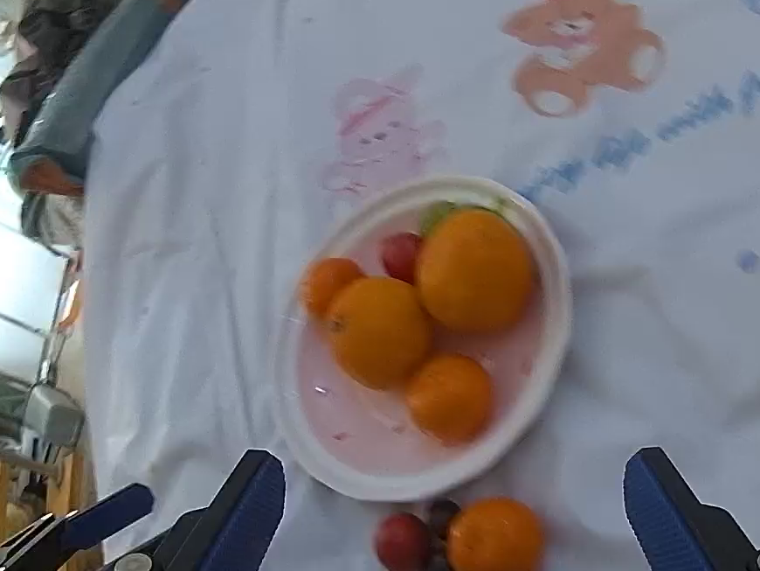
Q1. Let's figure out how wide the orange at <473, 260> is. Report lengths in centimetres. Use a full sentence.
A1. The orange at <473, 260> has a width of 6.0 cm.

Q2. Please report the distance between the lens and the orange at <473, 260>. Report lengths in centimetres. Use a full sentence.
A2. Measured from the camera, the orange at <473, 260> is 25.9 cm away.

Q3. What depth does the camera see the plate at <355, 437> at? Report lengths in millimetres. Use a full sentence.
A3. From where the picture was taken, the plate at <355, 437> is about 310 mm away.

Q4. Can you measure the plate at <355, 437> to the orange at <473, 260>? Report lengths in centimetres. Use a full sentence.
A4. In the real scene, the plate at <355, 437> and the orange at <473, 260> are separated by 13.0 cm, point to point.

